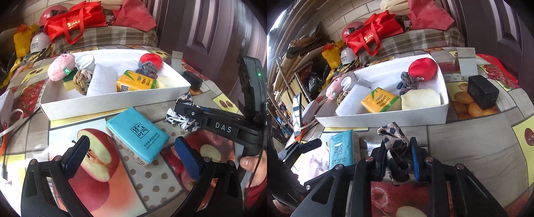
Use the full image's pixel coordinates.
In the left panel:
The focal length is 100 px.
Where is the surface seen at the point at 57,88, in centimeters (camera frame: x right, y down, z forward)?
(-16.8, -4.7, 18.4)

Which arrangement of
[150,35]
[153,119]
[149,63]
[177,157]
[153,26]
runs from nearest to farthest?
1. [177,157]
2. [153,119]
3. [149,63]
4. [153,26]
5. [150,35]

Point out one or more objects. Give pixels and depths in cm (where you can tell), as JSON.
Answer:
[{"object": "scrunchie", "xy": [183, 120], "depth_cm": 15.7}, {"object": "yellow tissue pack", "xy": [136, 82], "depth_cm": 19.7}, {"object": "pink plush", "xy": [61, 66], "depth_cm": 15.0}, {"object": "rope knot", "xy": [82, 80]}, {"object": "teal tissue pack", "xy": [138, 131], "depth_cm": 12.3}]

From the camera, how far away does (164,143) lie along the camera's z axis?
11.9 centimetres

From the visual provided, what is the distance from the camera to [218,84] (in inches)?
17.90

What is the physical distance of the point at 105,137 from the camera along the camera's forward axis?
14.1 centimetres

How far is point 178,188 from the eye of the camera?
0.097 m

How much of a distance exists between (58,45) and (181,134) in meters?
0.768

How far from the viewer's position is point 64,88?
196 mm

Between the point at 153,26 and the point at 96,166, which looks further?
the point at 153,26

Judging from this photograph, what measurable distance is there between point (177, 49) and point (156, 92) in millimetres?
820

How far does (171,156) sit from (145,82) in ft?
0.469

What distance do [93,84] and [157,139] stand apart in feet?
0.422

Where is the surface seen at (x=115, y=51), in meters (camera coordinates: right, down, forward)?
(-0.061, -0.206, 0.321)

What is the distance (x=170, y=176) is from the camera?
110 millimetres

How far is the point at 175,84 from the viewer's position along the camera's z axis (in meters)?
0.227

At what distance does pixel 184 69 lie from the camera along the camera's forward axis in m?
0.393

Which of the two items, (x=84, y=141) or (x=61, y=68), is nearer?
(x=84, y=141)
